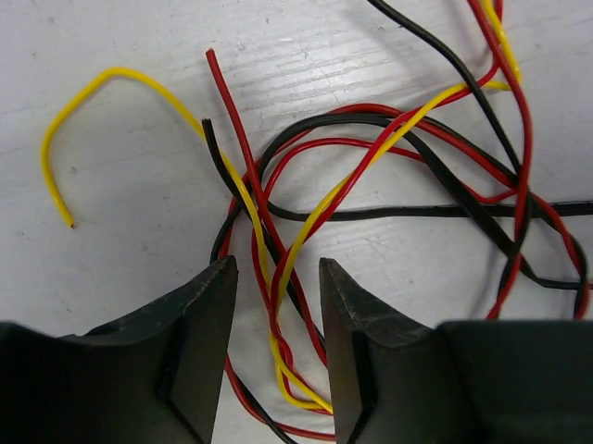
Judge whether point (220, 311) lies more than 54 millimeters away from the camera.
Yes.
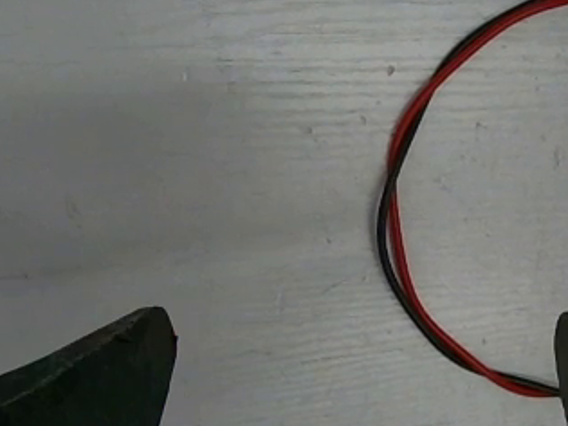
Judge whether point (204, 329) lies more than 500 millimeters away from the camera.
No.
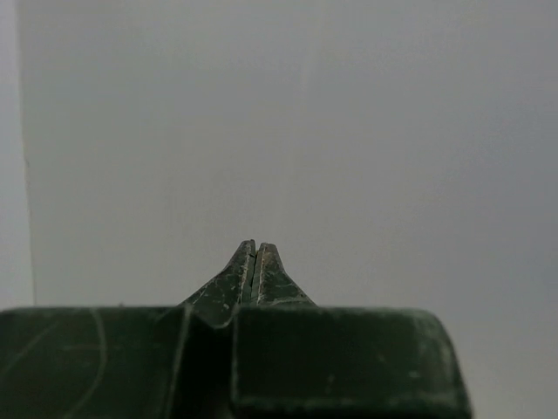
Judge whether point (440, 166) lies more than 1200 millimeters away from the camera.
No.
